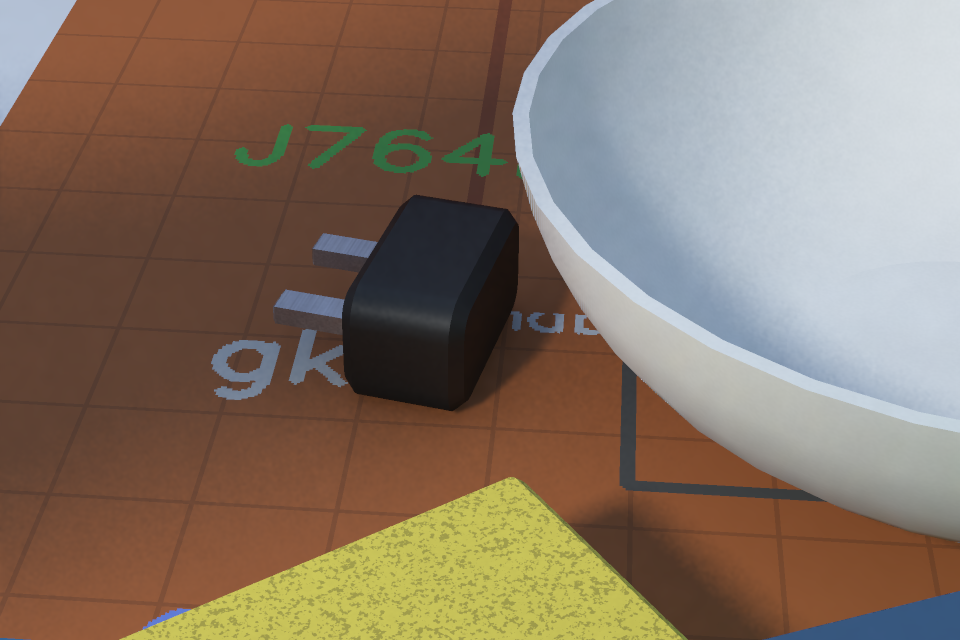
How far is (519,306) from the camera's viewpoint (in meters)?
0.386

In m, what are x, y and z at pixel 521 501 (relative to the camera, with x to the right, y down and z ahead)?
(0.007, 0.029, 0.288)

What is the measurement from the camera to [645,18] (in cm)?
38.7

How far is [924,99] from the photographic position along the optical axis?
413mm

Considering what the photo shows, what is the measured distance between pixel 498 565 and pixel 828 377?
0.359ft

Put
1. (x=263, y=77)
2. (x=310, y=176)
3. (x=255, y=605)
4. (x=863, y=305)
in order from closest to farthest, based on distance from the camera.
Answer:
(x=255, y=605), (x=863, y=305), (x=310, y=176), (x=263, y=77)

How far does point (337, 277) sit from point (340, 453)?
0.060 meters

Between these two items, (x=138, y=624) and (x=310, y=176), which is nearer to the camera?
(x=138, y=624)

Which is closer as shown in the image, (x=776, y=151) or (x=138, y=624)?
(x=138, y=624)

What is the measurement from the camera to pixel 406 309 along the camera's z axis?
34.3 centimetres

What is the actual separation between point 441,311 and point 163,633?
0.099 metres

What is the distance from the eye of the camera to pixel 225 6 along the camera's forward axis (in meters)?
0.505

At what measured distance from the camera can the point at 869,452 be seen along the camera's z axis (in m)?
0.272

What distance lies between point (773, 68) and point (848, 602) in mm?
140

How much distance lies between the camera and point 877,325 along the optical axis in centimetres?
37.4

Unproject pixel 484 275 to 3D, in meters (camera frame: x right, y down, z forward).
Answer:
(0.001, -0.009, 0.353)

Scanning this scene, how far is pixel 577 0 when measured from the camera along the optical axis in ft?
1.674

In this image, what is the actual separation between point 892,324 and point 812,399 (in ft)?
0.367

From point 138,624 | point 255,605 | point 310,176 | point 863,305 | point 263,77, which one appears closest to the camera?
point 255,605

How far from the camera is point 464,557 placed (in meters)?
0.277

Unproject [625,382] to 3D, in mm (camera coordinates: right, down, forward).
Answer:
(29, 12, 364)

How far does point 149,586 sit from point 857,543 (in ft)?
0.410
